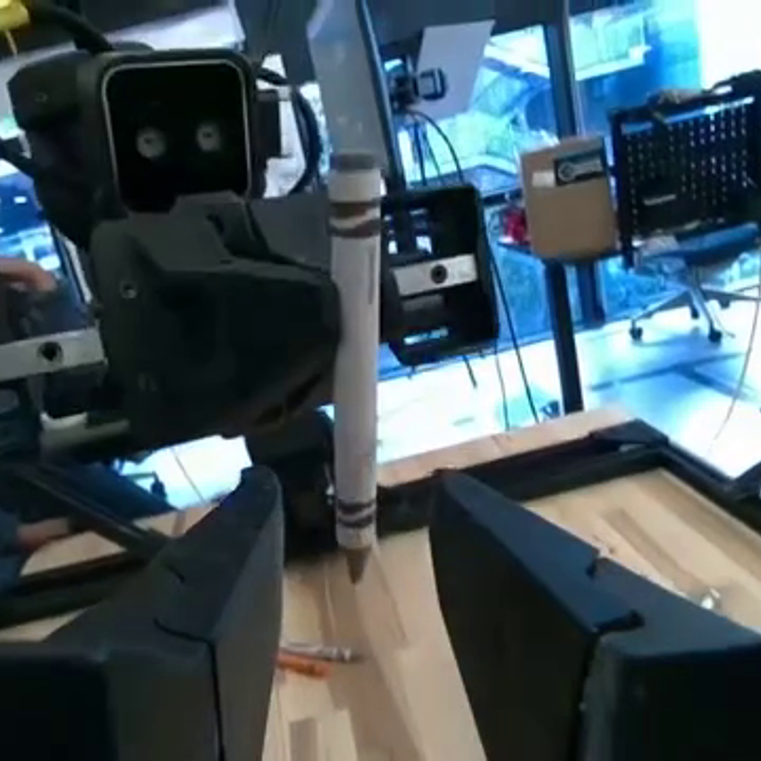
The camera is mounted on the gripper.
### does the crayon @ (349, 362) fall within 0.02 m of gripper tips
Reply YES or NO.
NO

